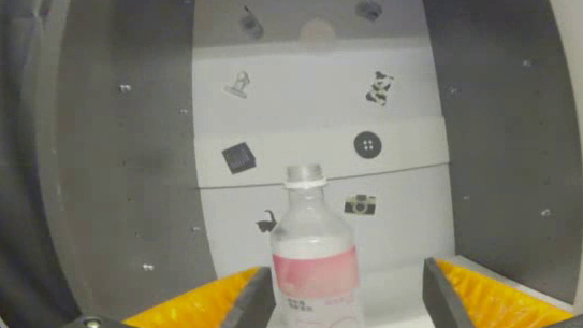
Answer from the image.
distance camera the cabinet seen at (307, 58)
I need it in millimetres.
483 millimetres

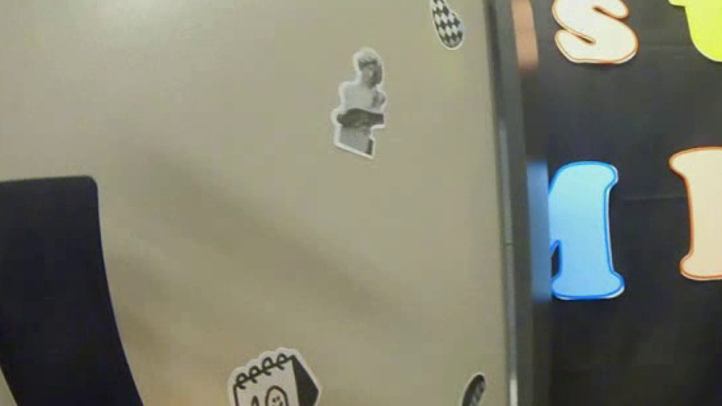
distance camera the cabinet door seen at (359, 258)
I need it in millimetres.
206 millimetres

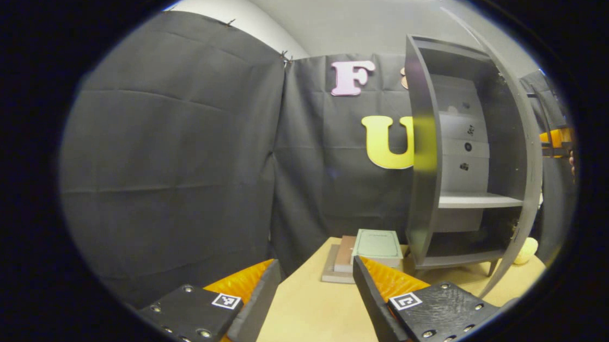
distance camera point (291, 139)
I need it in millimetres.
1034 millimetres

